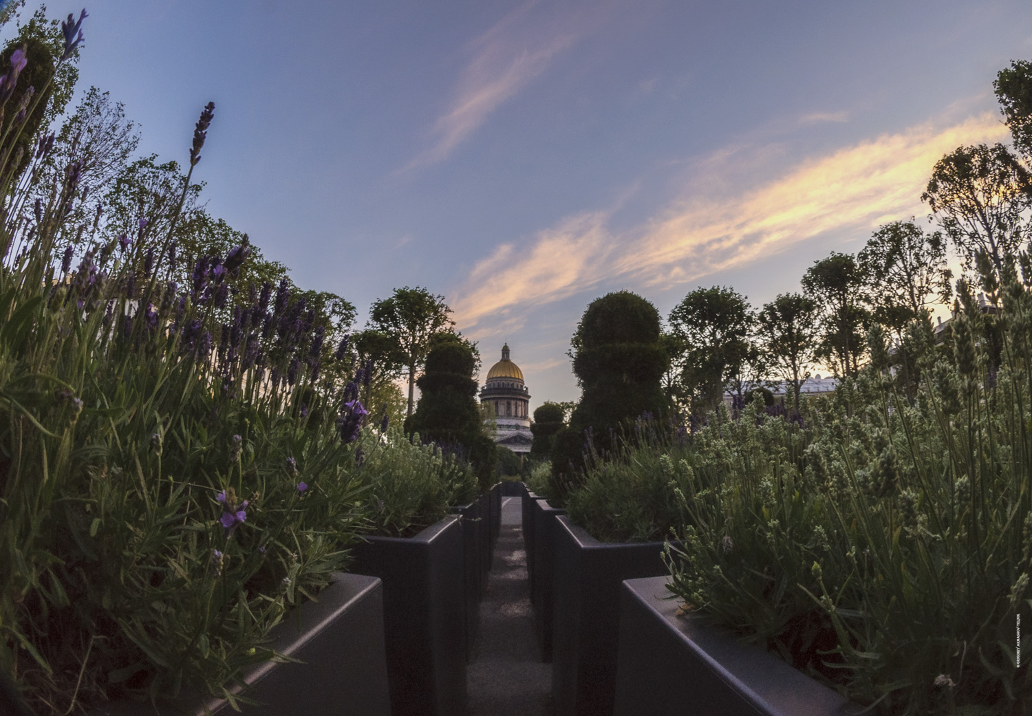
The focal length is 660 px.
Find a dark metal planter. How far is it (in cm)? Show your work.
Position in the image: (470, 569)
Opposite edges: (470, 503), (470, 660)
Apparent span = 660 - 503 = 157 px
Physical span ≈ 74.8 cm
Distance = focal length · physical span / apparent span = 660 · 74.8 / 157 = 314.4 cm
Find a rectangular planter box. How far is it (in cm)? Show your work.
Position in the image: (543, 573)
Opposite edges: (543, 660), (545, 499)
Apparent span = √((545 - 543)² + (660 - 499)²) = 161 px
Physical span ≈ 75.3 cm
Distance = focal length · physical span / apparent span = 660 · 75.3 / 161 = 308.7 cm
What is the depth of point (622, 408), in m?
4.039
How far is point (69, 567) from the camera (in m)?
1.202
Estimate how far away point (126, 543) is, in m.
1.208
